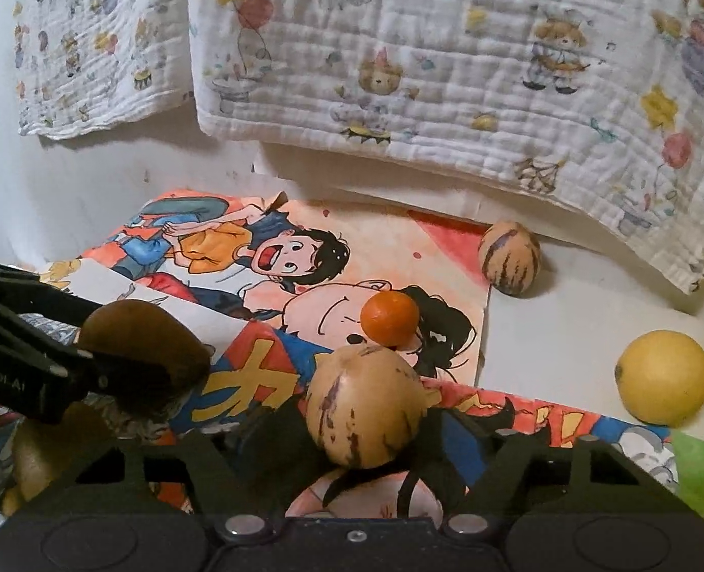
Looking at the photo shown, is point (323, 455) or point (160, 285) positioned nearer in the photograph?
point (323, 455)

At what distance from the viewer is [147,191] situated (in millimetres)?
439

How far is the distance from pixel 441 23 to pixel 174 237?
28.7 cm

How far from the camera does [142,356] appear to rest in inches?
6.63

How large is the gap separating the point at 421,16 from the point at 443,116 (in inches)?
3.01

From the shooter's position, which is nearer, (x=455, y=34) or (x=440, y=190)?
(x=455, y=34)

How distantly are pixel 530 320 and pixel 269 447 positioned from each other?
0.188 metres

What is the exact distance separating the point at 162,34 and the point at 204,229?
20.5 cm

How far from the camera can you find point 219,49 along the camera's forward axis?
0.226m

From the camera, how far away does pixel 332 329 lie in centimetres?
23.7

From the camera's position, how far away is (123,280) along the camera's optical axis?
0.907 ft

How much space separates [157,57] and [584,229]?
407 millimetres

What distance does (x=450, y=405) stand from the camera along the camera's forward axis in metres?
0.183

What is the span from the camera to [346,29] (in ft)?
0.741

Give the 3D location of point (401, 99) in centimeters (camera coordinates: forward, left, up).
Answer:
(24.7, -3.4, 13.4)

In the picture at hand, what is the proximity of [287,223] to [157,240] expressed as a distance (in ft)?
0.411

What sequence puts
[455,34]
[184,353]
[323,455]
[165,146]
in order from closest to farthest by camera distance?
[323,455] < [184,353] < [455,34] < [165,146]

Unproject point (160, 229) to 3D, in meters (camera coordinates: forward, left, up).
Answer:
(0.340, 0.188, 0.059)

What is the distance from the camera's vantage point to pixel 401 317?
0.213 m

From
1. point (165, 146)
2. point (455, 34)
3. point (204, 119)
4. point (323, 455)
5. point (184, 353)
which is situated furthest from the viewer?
point (165, 146)

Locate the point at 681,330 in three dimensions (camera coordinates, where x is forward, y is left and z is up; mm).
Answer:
(227, -274, -28)

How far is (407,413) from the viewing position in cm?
14.1

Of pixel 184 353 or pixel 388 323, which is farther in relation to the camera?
pixel 388 323
